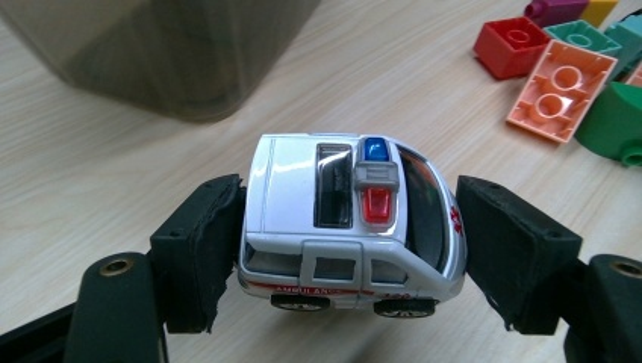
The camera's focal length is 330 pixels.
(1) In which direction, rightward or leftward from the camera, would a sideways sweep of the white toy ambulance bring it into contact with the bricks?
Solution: Rightward
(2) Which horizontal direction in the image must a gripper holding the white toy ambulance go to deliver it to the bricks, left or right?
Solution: Right
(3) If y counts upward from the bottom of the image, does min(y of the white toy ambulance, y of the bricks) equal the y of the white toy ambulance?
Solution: Yes
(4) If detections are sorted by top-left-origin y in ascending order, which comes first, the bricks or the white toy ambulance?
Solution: The bricks
